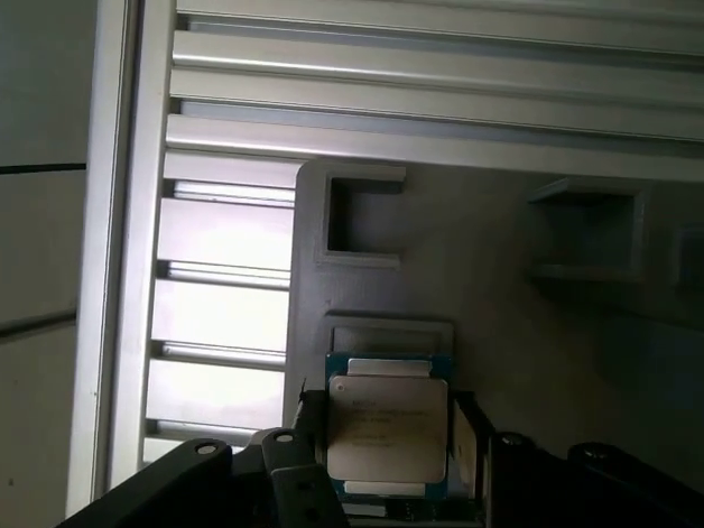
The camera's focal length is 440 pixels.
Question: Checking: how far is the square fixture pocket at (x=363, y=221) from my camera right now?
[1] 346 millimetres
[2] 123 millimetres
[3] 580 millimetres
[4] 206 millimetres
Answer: 4

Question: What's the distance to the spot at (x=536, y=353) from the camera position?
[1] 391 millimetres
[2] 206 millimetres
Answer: 2

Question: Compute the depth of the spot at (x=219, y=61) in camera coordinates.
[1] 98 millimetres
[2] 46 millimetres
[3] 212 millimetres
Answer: 3

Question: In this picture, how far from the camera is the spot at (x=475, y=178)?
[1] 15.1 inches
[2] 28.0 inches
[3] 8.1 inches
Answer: 3

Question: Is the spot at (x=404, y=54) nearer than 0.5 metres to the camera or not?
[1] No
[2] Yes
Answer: 2

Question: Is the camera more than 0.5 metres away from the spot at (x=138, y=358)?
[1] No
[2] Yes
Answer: 1

